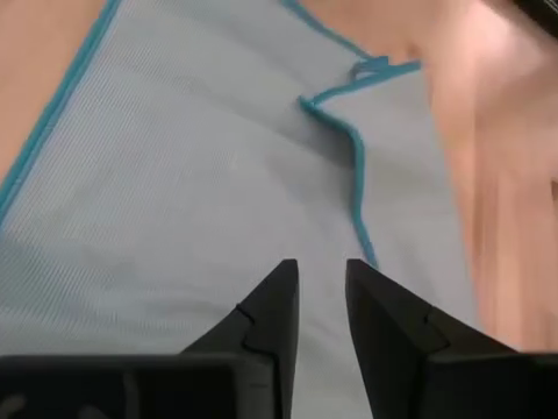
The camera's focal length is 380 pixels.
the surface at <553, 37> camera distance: 46.0 cm.
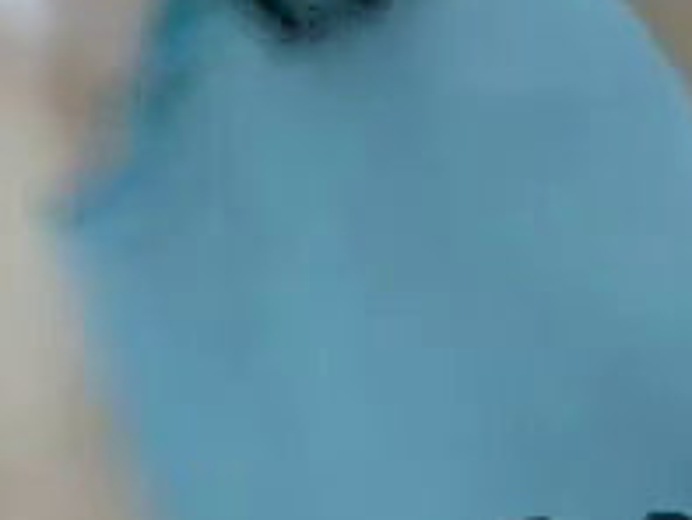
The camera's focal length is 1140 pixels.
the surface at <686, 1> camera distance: 18.2 cm.
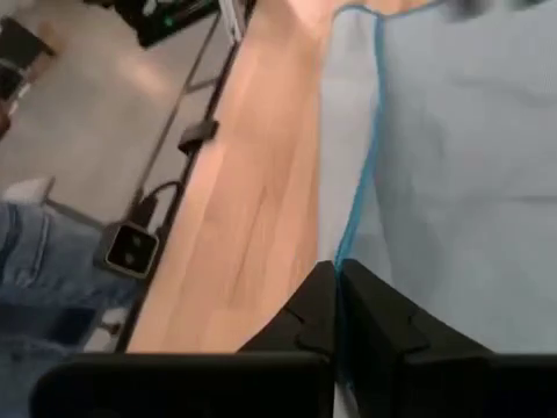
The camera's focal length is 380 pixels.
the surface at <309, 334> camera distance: 6.3 cm.
